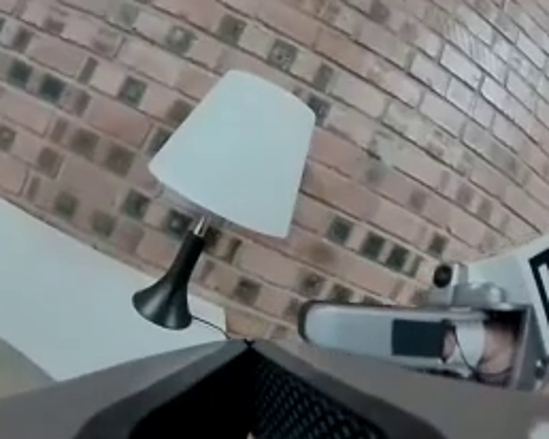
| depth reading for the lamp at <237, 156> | 0.375 meters |
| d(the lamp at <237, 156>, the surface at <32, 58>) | 0.449 meters |
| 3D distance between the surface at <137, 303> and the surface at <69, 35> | 0.483 meters |
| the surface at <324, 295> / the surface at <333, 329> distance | 0.469 meters |
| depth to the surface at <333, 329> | 0.181 meters |
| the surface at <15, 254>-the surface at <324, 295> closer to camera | The surface at <15, 254> |
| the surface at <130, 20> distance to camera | 0.462 meters |
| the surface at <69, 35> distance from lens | 0.444 meters |
